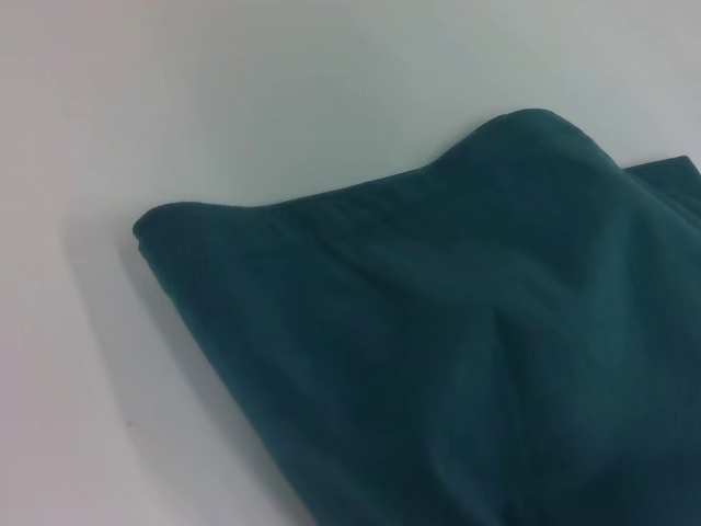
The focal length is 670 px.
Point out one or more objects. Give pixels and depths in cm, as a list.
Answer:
- cloth (460,362): 22.4 cm

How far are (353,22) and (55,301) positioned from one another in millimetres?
206

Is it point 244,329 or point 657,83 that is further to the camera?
point 657,83

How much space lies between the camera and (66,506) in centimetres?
18.6

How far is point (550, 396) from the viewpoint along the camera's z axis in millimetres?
228

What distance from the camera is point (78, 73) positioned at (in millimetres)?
261

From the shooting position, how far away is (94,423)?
19.9 centimetres

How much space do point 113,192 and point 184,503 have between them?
0.367ft

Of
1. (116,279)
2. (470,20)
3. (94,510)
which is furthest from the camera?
(470,20)

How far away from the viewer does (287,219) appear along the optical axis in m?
0.26

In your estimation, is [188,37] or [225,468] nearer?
[225,468]

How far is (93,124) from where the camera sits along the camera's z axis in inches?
9.94

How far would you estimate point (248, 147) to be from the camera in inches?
10.76

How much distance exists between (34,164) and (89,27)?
73 mm

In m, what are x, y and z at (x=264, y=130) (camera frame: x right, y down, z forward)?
(-0.033, -0.057, 0.281)

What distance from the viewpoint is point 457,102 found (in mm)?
335

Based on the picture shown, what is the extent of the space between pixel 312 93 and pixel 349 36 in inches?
1.92

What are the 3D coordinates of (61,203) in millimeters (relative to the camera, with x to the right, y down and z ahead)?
(-97, -22, 232)
